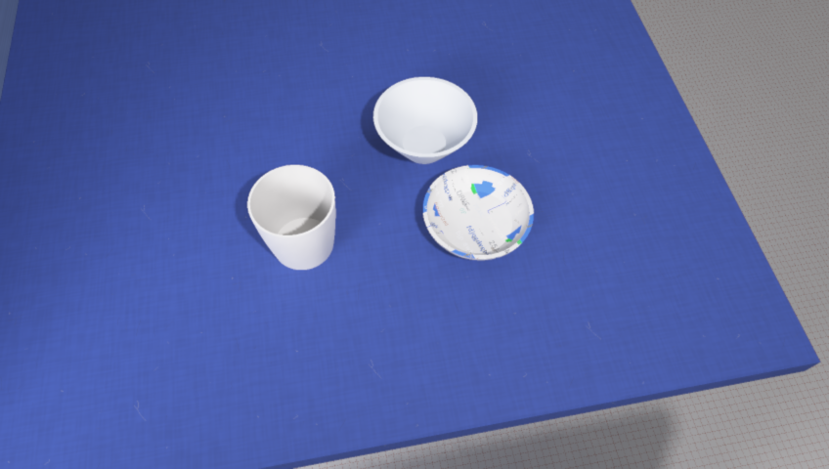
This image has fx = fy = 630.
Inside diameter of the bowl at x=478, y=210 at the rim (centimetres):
9.8
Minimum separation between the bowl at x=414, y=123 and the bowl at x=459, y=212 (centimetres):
1.5
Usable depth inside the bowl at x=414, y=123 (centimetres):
4.3
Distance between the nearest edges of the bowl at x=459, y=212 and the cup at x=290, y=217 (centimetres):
8.3
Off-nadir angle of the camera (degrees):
30
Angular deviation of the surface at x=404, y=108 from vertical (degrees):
30
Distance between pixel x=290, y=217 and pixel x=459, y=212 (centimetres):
16.7
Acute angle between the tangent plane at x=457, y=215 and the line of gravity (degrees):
90
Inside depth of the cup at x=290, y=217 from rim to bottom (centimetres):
7.5
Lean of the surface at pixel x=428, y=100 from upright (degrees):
30
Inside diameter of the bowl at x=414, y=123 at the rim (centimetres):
9.6
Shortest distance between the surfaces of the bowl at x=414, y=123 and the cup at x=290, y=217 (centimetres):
8.0
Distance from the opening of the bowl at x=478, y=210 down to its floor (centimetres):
2.1
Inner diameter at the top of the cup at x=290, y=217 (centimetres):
7.1
